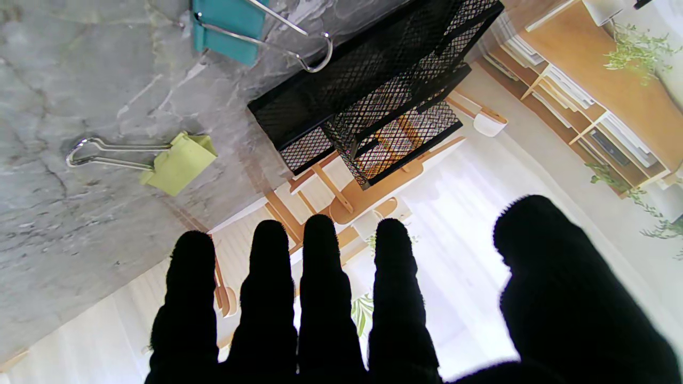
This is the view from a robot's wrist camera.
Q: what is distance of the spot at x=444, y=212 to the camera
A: 46.8 centimetres
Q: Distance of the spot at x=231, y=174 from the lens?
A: 31.8 centimetres
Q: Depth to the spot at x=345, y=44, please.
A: 21.4 centimetres
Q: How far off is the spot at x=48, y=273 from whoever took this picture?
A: 26.6 centimetres
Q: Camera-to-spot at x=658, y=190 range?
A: 46.2 centimetres
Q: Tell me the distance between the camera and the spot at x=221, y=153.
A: 26.1 centimetres
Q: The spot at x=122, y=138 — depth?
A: 16.5 centimetres
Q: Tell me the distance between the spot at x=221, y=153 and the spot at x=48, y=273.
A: 19.8 centimetres
